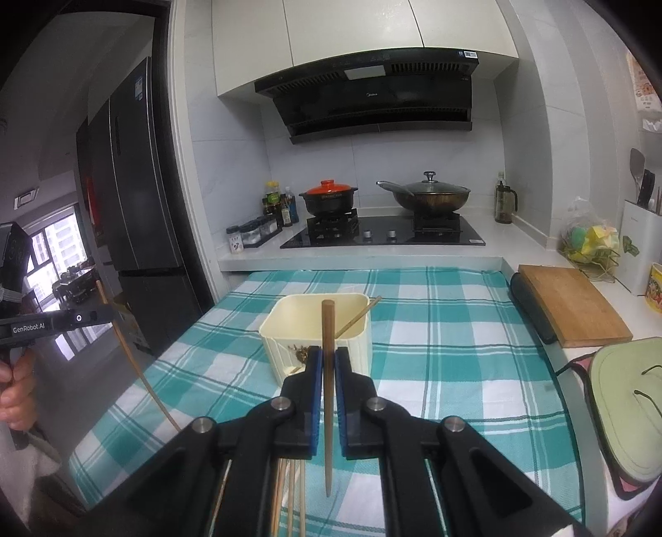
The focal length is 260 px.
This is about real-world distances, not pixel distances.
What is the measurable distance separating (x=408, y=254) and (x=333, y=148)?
2.487 feet

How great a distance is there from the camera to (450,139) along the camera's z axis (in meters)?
0.951

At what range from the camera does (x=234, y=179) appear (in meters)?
1.008

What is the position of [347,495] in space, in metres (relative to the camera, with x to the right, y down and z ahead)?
(0.026, 0.254, 0.229)

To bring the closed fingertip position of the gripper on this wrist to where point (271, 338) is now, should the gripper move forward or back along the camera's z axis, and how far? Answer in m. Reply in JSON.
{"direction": "forward", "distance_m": 0.219}

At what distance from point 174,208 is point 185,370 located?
0.647 m

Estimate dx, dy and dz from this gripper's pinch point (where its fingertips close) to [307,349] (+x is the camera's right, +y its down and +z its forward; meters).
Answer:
(-0.027, 0.050, 0.210)

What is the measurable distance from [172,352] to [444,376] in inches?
23.47

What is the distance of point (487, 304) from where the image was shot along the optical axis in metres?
0.522

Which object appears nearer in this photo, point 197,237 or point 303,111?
point 197,237

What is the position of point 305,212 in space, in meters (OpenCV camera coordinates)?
(-0.118, -0.403, 1.357)

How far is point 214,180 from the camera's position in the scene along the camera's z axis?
0.888 metres

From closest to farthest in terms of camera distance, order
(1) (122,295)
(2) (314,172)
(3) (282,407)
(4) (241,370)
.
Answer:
(3) (282,407)
(4) (241,370)
(2) (314,172)
(1) (122,295)

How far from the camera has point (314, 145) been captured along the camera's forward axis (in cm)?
116.4

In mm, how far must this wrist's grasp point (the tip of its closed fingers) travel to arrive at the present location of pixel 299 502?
250

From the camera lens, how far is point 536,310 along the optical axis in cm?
38.2

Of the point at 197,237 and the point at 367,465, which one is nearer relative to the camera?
the point at 367,465

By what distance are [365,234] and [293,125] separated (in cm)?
65.5

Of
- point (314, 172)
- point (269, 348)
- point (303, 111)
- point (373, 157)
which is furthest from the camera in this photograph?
point (314, 172)

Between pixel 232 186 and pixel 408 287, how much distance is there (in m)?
0.844

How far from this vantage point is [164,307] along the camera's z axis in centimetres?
115.1

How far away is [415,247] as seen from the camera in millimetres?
771

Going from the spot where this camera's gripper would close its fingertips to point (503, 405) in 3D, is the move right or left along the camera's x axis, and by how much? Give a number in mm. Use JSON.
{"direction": "right", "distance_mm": 269}

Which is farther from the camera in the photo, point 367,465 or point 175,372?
point 175,372

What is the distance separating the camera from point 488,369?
358 mm

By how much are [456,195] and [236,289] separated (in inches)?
32.06

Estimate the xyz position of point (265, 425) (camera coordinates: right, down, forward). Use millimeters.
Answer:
(-17, 40, 63)
